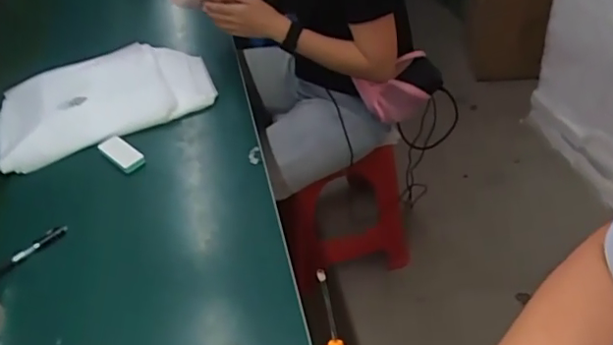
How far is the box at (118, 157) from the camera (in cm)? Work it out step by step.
Edges: (105, 140), (139, 167)
True size ~ 7.9 cm
Size in the image = sqrt((139 - 105)**2 + (167 - 140)**2) = 43 px
Focal length ~ 560 px
Depth = focal length * true size / size in the image = 560 * 7.9 / 43 = 102.9 cm
